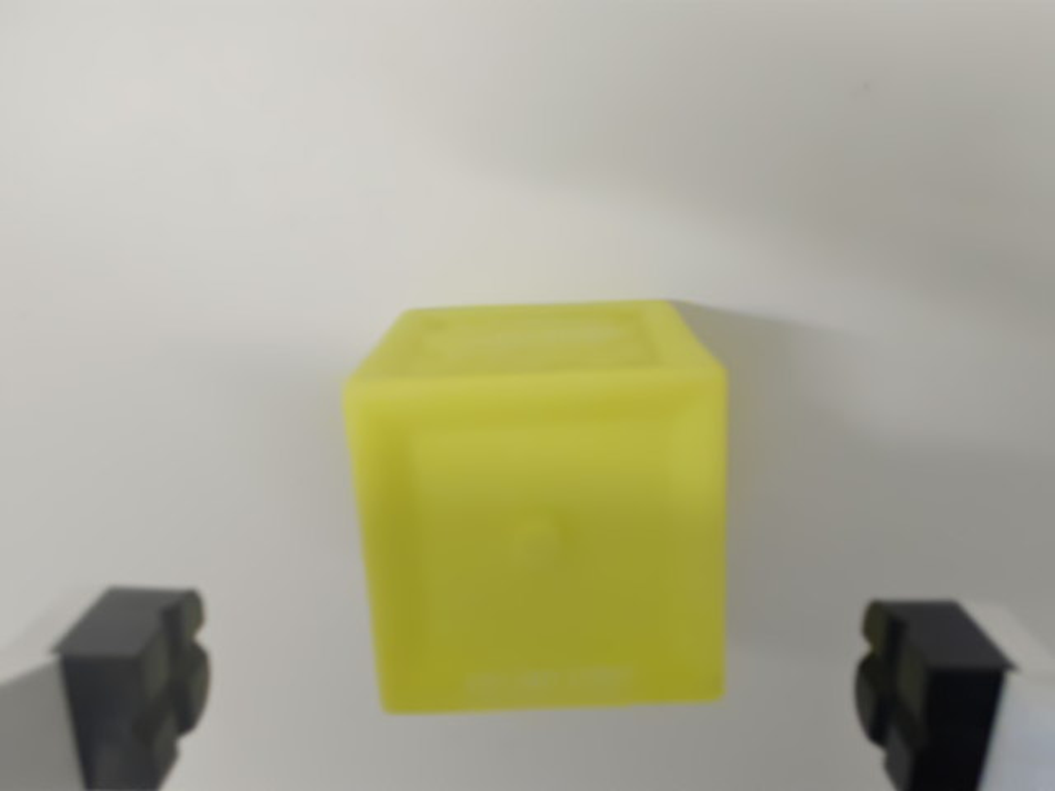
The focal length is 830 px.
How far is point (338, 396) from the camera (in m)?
0.17
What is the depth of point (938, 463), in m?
0.17
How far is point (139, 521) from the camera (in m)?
0.18
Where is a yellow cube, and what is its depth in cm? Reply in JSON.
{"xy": [539, 444], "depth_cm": 12.2}
